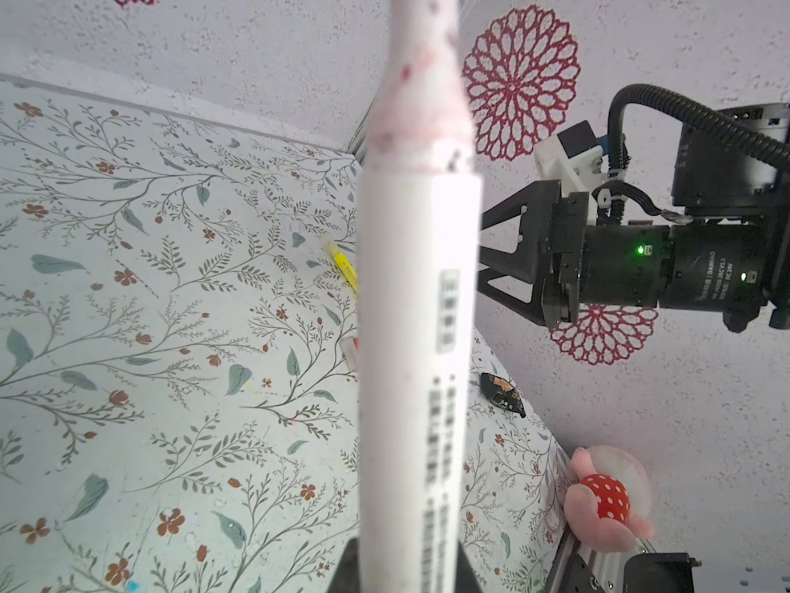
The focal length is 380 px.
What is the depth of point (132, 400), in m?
0.289
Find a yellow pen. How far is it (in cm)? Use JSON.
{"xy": [337, 255], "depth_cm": 53.7}
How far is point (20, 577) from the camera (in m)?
0.208
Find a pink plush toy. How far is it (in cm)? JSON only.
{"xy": [607, 503], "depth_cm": 52.1}
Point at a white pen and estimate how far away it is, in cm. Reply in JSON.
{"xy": [417, 184], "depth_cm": 4.4}
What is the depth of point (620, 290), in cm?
27.5
